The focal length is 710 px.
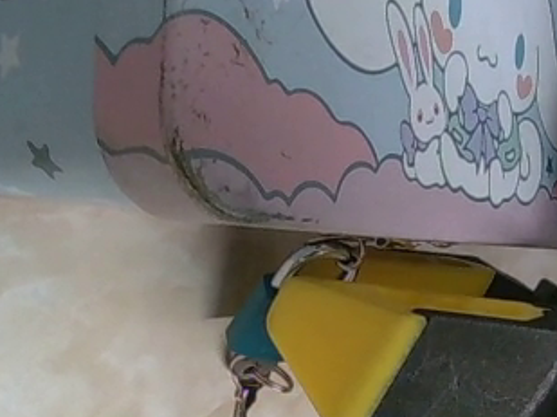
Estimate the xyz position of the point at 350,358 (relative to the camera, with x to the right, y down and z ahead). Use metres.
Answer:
(0.016, 0.033, 0.152)

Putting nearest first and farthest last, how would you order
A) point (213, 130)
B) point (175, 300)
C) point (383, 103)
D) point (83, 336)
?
point (213, 130) → point (383, 103) → point (83, 336) → point (175, 300)

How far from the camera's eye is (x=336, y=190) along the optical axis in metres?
0.116

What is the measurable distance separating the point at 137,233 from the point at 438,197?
0.077 meters

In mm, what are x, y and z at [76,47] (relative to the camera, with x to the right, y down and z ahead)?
(-28, -22, 105)

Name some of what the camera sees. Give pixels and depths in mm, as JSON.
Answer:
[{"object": "small key", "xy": [240, 410], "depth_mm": 207}, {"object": "padlock", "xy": [249, 336], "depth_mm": 183}]

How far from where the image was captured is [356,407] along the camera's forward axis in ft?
0.489

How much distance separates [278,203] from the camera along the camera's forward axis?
4.15 inches

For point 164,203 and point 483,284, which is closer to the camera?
point 164,203

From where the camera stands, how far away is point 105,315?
0.173 meters

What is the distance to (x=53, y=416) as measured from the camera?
0.530 ft

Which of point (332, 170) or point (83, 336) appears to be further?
point (83, 336)

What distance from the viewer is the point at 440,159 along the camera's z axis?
14.2cm

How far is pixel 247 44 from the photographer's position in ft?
0.330

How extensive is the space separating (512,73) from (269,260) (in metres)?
0.090

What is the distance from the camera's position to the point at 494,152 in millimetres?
160

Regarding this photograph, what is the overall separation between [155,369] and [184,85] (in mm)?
109

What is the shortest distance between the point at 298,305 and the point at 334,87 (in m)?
0.066
